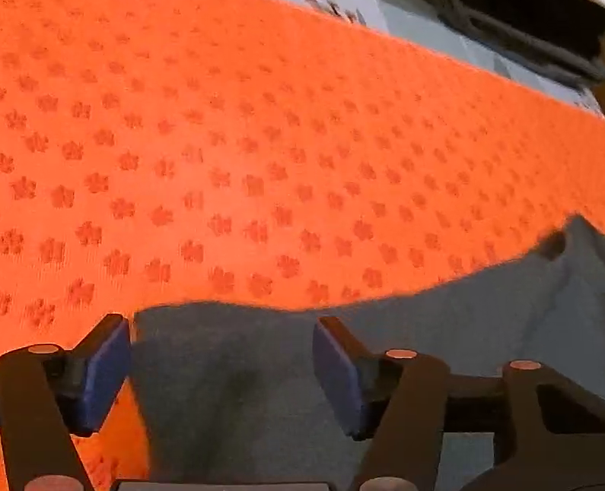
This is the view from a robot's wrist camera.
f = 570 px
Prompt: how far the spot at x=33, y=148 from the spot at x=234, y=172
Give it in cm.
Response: 10.1 centimeters.

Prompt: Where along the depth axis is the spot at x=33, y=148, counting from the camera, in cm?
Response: 24.1 centimeters.

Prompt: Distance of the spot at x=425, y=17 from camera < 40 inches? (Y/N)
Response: Y.

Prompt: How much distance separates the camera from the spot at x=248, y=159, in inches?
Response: 11.6 inches.

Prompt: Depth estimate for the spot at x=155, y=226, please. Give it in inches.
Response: 9.7 inches.

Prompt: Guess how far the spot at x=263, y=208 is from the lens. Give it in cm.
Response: 27.8 centimeters.

